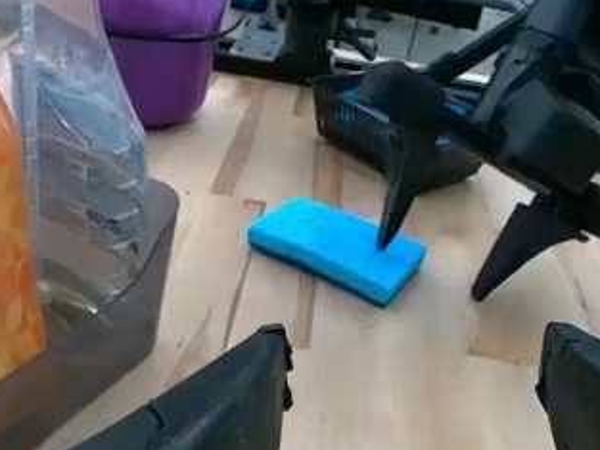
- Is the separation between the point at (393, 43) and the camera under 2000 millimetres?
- Yes.
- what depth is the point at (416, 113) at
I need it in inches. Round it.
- 14 inches, roughly.
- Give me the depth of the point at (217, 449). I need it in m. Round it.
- Estimated at 0.07 metres.
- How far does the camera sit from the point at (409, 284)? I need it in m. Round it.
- The camera is 0.40 metres from the point at (409, 284).
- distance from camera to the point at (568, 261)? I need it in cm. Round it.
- Depth: 45 centimetres.
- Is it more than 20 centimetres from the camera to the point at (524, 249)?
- Yes.
